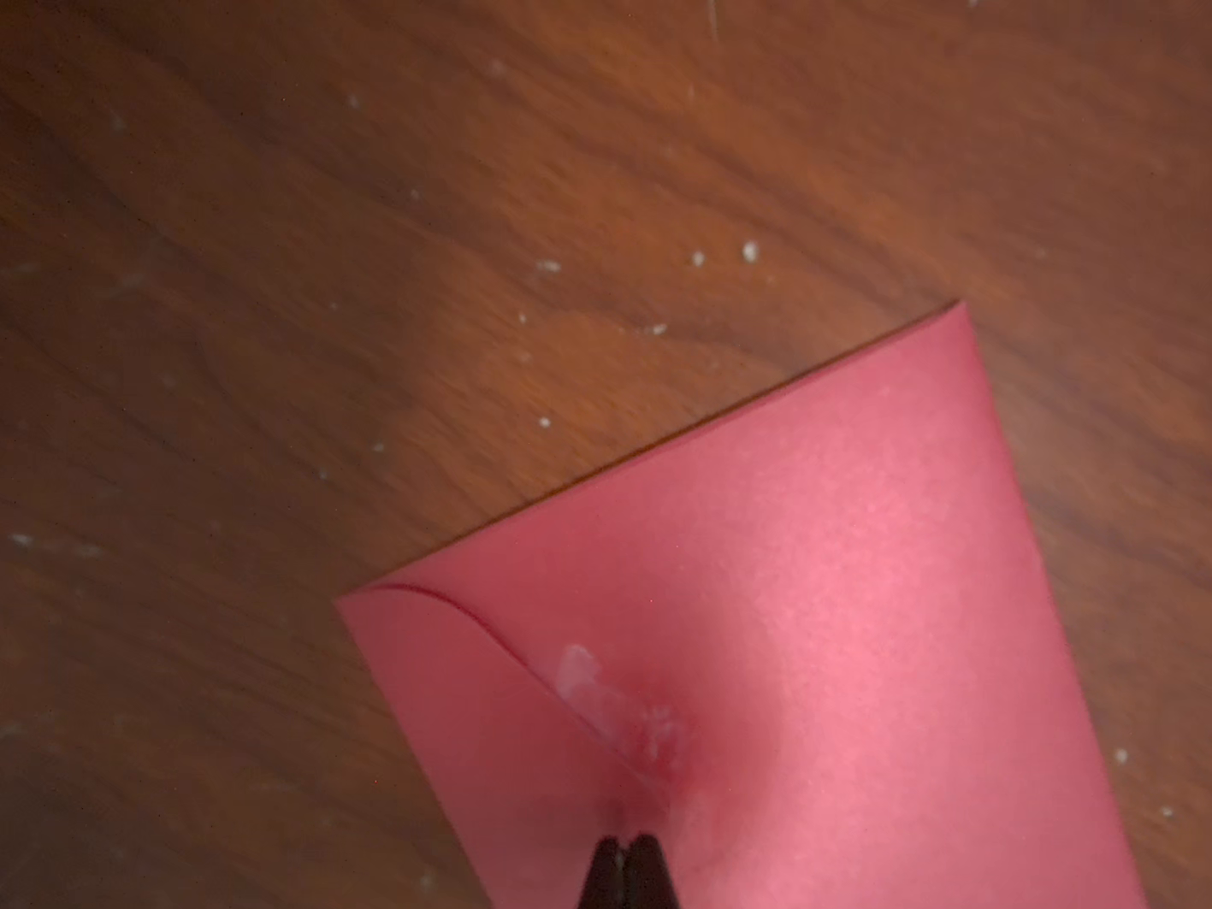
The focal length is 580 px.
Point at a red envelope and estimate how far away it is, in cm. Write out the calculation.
Location: (742, 653)
Endpoints: (476, 870), (1055, 610)
Span in pixels = sqrt((1055 - 476)^2 + (870 - 610)^2) = 635 px
True span ≈ 11.0 cm
Distance = focal length * true span / span in pixels = 580 * 11.0 / 635 = 10.0 cm
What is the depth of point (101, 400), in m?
0.092
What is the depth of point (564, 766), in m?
0.101
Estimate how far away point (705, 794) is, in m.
0.101
